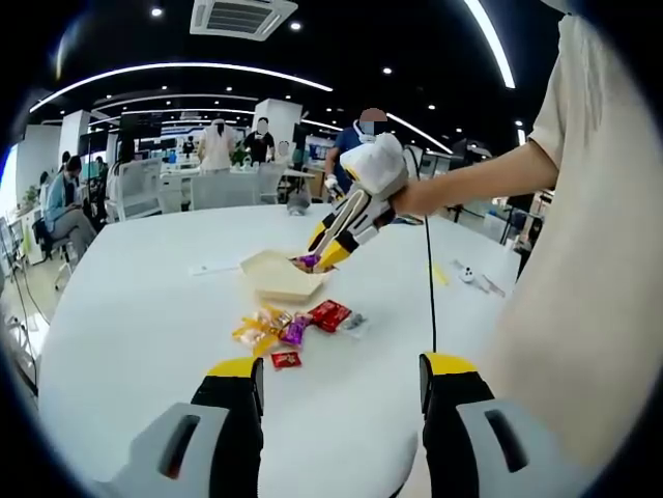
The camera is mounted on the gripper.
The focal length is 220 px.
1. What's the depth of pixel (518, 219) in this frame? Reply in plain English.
The distance from the camera to pixel (518, 219) is 317.7 cm.
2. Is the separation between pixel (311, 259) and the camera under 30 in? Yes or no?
Yes.
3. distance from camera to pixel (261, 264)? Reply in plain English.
From the lens, pixel (261, 264) is about 55.0 cm away.
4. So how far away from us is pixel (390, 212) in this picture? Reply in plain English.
Seen from the camera, pixel (390, 212) lies at a depth of 28.8 cm.
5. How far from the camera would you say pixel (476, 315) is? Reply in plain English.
Pixel (476, 315) is at a depth of 49.8 cm.
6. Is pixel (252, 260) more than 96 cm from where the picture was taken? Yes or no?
No.
